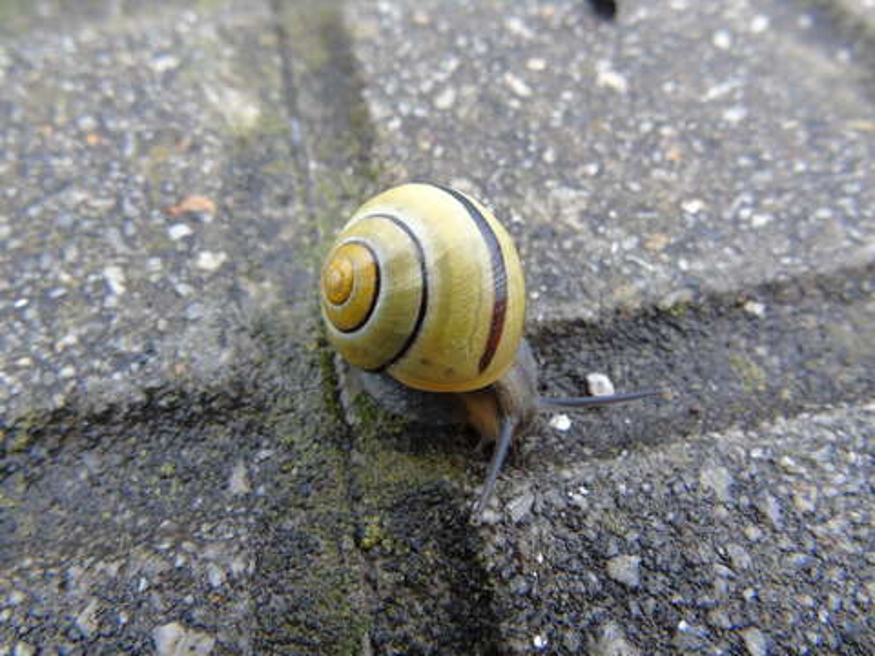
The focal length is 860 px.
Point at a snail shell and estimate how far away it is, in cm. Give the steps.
Location: (425, 290)
Edges: (354, 214), (504, 372)
Span in the image = √((504 - 354)² + (372 - 214)²) = 218 px
Actual span ≈ 2.1 cm
Distance from the camera = focal length × actual span / span in the image = 860 × 2.1 / 218 = 8.3 cm
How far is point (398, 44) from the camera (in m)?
0.105
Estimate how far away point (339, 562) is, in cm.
7.7
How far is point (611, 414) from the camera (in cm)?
8.6
